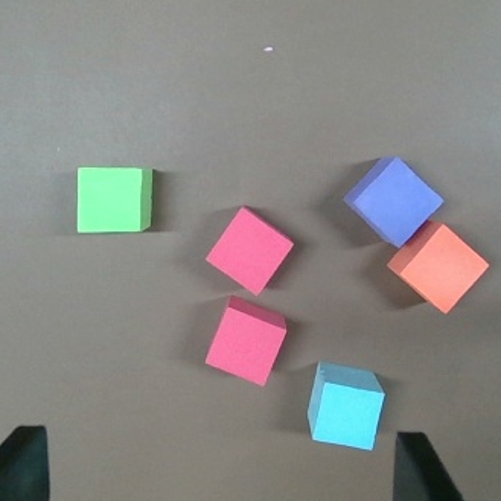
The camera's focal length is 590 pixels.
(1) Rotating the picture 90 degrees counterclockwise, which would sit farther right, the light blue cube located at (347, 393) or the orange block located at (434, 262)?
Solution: the light blue cube
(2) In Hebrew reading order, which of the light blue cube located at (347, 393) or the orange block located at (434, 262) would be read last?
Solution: the light blue cube
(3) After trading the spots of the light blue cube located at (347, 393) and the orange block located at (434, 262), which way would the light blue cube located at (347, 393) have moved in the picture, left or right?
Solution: right
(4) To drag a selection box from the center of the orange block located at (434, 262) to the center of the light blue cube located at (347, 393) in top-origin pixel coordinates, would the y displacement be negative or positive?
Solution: positive
